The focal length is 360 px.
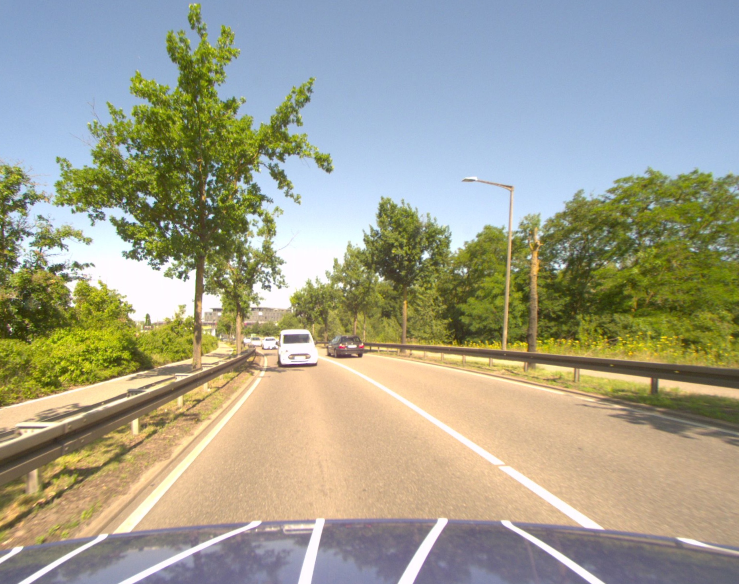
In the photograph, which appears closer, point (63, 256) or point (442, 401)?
point (442, 401)

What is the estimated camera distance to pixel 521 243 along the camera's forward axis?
3395 cm

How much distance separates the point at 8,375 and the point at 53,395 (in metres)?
1.26

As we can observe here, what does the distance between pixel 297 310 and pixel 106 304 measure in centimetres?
4207

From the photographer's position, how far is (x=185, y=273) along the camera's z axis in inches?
748

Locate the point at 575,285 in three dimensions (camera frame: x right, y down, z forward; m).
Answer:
(14.09, -0.27, 27.76)

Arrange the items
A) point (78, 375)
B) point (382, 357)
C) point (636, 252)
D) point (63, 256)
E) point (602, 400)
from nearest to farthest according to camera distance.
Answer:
point (602, 400)
point (78, 375)
point (63, 256)
point (382, 357)
point (636, 252)

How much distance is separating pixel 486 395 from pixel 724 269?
20.6 meters

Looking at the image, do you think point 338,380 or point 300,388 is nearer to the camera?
point 300,388

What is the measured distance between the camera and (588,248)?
94.0 ft

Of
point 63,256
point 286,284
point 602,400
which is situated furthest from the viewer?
point 286,284

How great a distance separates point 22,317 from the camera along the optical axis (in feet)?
33.0

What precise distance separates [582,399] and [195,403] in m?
8.54

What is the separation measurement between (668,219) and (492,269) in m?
15.4

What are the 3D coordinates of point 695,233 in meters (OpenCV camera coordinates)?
(20.01, -3.36, 26.34)

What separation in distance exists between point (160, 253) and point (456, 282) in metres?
37.2

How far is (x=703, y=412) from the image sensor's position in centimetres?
692

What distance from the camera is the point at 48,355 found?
29.9 ft

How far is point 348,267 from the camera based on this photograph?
118 feet

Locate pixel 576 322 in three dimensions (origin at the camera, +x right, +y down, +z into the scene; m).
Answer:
(13.57, 2.23, 26.28)

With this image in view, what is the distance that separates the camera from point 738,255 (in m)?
26.8

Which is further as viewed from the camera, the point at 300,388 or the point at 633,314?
the point at 633,314

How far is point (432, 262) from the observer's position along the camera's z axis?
24.6 metres
